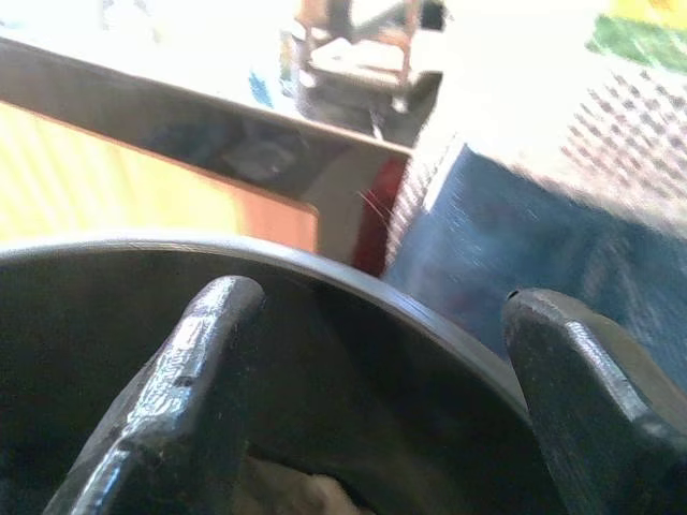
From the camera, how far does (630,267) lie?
225 mm

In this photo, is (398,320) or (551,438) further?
(398,320)

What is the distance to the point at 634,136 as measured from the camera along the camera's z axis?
0.184m

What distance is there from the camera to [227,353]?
72 millimetres

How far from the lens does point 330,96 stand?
43.6 cm

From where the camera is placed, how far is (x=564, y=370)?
7.6 centimetres

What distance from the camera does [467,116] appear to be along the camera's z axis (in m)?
0.245

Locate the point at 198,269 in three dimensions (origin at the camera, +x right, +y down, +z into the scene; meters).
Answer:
(-0.056, 0.005, 0.166)

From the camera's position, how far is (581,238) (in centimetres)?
23.1

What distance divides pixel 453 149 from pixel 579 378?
0.788 ft

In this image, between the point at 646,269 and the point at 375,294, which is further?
the point at 646,269

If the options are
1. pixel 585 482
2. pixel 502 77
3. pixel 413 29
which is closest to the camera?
pixel 585 482

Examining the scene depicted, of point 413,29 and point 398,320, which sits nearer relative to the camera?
point 398,320

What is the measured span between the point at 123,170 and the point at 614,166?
23.96 inches

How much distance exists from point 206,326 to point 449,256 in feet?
0.841

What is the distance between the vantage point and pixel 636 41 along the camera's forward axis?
16.3 cm

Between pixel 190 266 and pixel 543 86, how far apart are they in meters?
0.167

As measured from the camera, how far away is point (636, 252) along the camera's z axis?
0.218 meters

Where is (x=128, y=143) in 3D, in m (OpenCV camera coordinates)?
(-0.284, -0.146, 0.568)

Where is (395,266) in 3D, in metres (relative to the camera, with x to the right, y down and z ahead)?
(0.046, 0.010, 0.416)

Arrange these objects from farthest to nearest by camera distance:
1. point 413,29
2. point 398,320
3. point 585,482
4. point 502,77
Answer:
point 413,29 > point 502,77 > point 398,320 > point 585,482

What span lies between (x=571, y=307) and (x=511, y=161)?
0.535ft

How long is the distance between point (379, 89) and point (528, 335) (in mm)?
383
